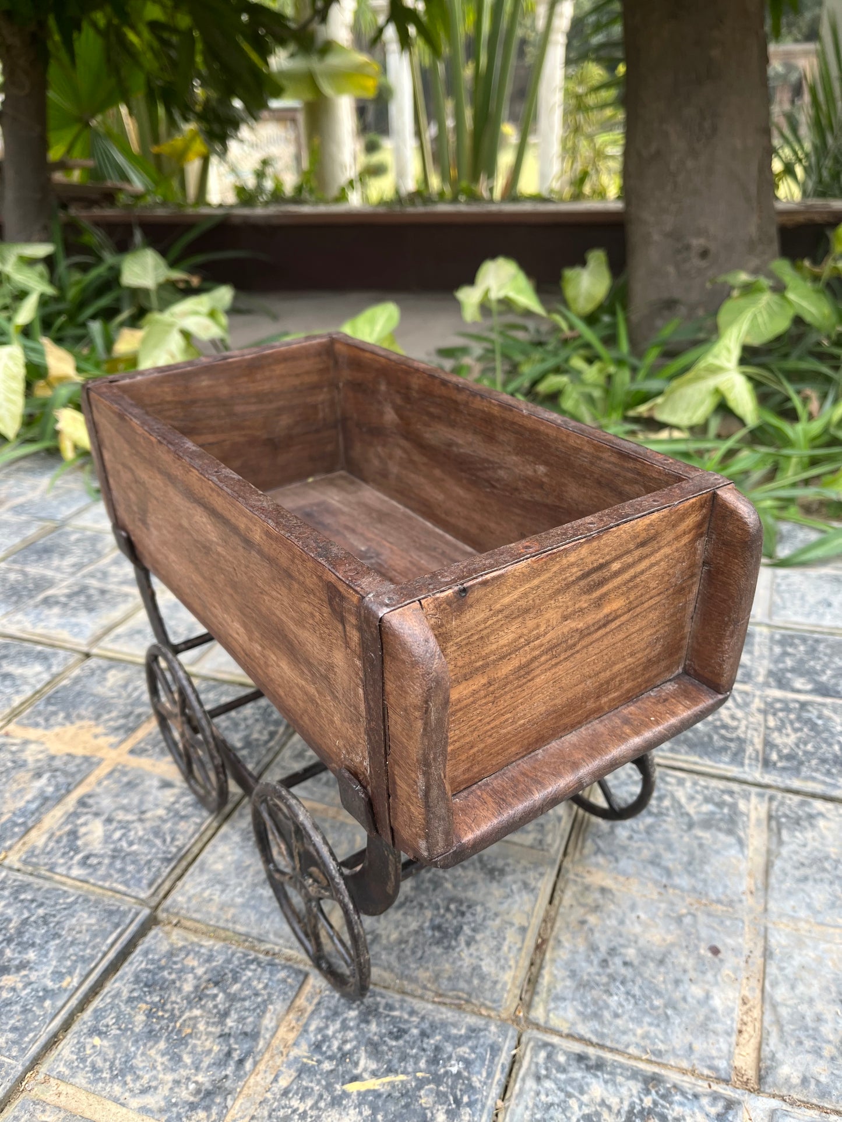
Looking at this photo, what's the depth of the curved metal frame at pixel (x=290, y=816)? Report lengths in cm. No need to be exact.

Approx. 44 cm.

